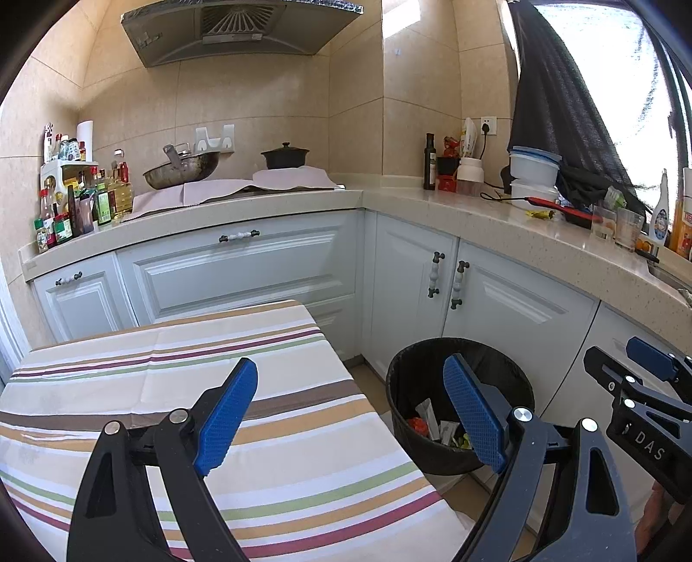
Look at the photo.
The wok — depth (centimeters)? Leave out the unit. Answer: 69.0
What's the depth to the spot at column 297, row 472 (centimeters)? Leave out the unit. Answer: 20.7
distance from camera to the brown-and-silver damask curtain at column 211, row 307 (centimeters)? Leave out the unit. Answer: not in view
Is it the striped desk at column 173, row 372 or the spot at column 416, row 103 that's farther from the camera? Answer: spot at column 416, row 103
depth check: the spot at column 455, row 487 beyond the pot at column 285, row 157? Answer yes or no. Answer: no
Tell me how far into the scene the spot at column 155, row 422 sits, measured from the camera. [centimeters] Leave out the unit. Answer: 22.9
